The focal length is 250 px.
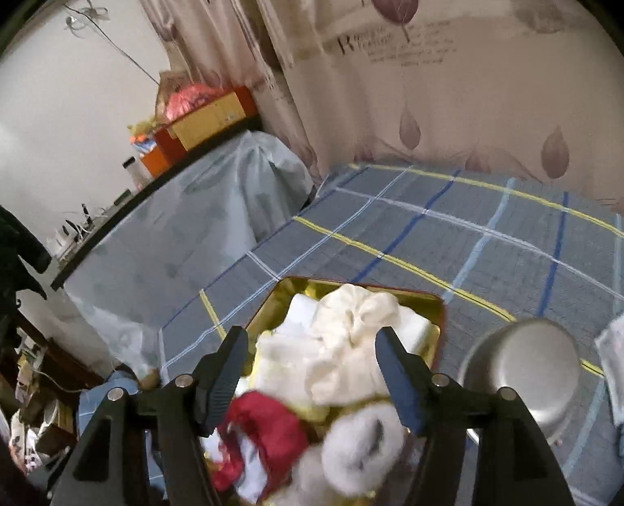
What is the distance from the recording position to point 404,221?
1.137ft

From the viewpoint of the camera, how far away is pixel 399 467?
0.098m

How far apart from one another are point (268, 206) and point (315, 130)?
1.283 ft

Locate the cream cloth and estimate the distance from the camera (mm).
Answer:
(349, 340), 173 mm

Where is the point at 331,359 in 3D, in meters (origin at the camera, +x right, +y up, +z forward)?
(0.014, -0.073, 0.163)

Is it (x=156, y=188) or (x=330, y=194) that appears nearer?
(x=330, y=194)

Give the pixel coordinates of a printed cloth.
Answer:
(622, 356)

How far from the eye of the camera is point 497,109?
0.852ft

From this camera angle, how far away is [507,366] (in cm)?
12.2

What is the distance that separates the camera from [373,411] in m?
0.129

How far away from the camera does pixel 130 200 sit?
61.3 centimetres

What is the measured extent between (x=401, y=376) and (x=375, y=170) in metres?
0.496

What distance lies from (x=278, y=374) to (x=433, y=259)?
0.215 meters

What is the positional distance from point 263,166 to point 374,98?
0.470 m

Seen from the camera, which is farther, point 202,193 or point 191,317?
point 202,193

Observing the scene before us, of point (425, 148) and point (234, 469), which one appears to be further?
point (425, 148)

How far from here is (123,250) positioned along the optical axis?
2.059 ft

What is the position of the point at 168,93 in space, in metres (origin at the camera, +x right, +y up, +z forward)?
(-0.595, 0.679, 0.768)

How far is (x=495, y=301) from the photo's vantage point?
200mm
